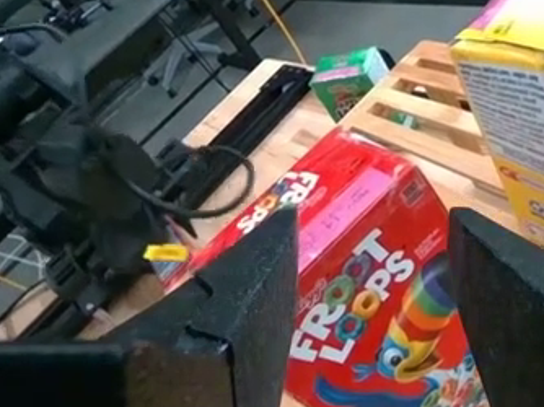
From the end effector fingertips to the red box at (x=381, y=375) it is 8.8 centimeters.
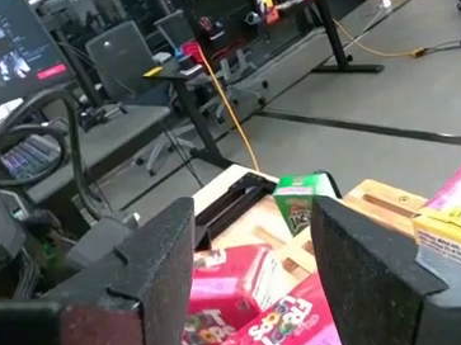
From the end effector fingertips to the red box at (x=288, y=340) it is 9.1 centimeters.
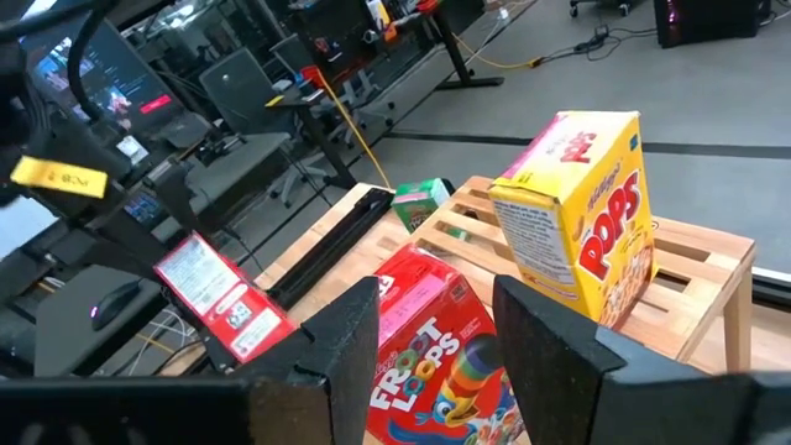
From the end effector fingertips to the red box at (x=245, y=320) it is 22.1 centimeters.
